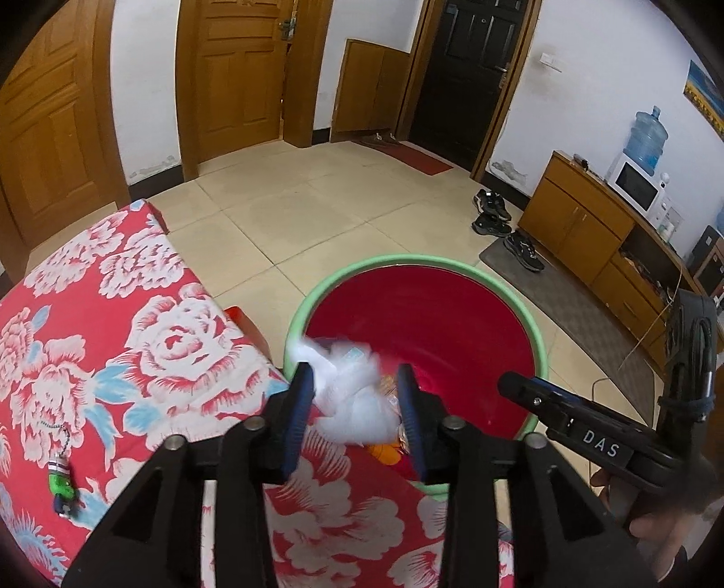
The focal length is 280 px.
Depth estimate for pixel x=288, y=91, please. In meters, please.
1.59m
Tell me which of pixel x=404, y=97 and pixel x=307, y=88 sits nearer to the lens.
pixel x=307, y=88
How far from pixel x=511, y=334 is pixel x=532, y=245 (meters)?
1.34m
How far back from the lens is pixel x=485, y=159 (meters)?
1.85m
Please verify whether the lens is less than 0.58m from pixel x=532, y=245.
no
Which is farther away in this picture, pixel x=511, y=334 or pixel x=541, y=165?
pixel x=541, y=165
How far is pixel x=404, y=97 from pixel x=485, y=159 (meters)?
0.93m
